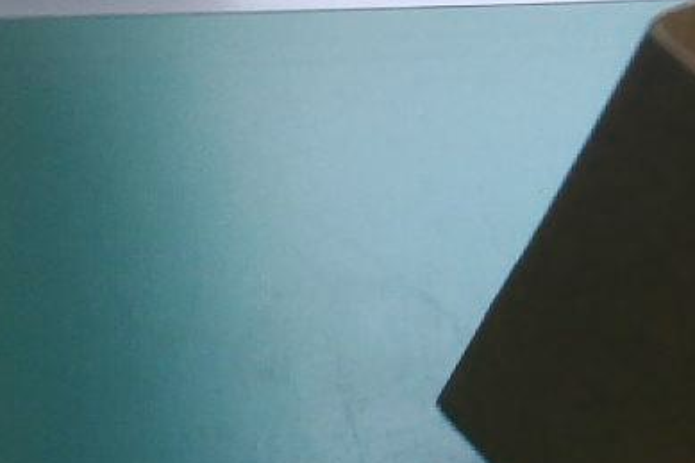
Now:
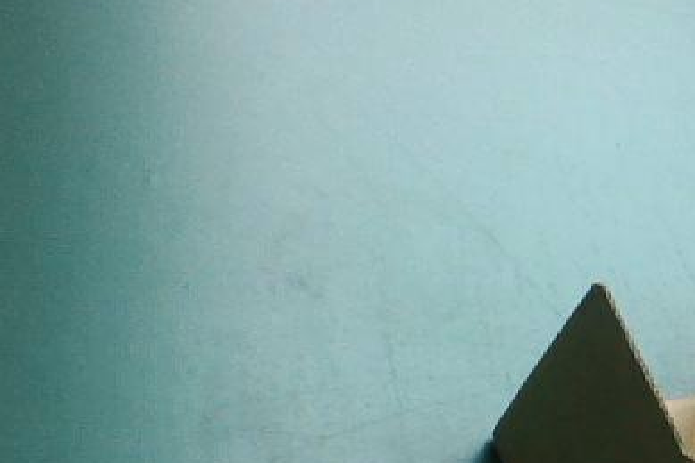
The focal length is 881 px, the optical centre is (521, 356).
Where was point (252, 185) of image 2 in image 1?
[220, 297]
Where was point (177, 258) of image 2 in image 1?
[164, 372]
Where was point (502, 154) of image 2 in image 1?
[434, 224]
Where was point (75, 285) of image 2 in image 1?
[85, 411]
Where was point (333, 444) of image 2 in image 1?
out of view
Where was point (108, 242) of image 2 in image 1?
[106, 370]
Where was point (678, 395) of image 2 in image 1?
hidden
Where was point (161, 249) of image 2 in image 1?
[150, 367]
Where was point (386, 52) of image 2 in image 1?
[323, 155]
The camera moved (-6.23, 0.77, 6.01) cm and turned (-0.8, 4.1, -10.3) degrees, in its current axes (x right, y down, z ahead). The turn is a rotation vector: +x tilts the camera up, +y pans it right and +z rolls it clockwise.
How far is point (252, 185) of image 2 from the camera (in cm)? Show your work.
In image 1: (220, 297)
Lens distortion: small
Corrected for the turn = (220, 297) rotated by (0.8, -4.1, 10.3) degrees = (165, 223)
Parallax in x = 165 - 252 = -87 px
Pixels from centre = 165 - 521 = -356 px
Depth = (focal length * move right - pixels from centre * move ahead) / parallax = (881 * (-6.23) - (-356) * 6.01) / (-87) = (-5488.63 - (-2139.56)) / (-87) = -3349.07 / (-87) = 38.5 cm
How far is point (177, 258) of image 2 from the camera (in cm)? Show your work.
In image 1: (164, 372)
Lens distortion: small
Corrected for the turn = (164, 372) rotated by (0.8, -4.1, 10.3) degrees = (93, 288)
Parallax in x = 93 - 177 = -84 px
Pixels from centre = 93 - 521 = -428 px
Depth = (focal length * move right - pixels from centre * move ahead) / parallax = (881 * (-6.23) - (-428) * 6.01) / (-84) = (-5488.63 - (-2572.28)) / (-84) = -2916.35 / (-84) = 34.7 cm
